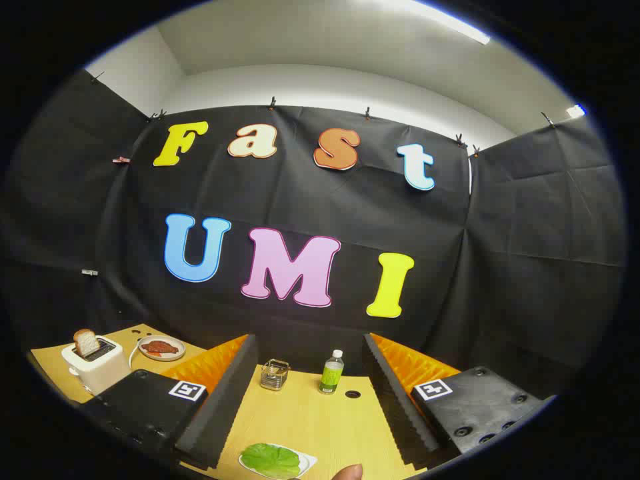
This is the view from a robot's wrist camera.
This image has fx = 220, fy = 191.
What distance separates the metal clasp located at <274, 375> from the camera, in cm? 54.8 cm
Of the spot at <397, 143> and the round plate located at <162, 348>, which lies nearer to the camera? the round plate located at <162, 348>
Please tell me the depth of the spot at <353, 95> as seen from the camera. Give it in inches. 42.4 in
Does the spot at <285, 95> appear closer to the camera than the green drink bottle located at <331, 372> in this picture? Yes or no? no
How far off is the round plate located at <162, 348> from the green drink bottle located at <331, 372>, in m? 0.647 m
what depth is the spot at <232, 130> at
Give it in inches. 35.1 in
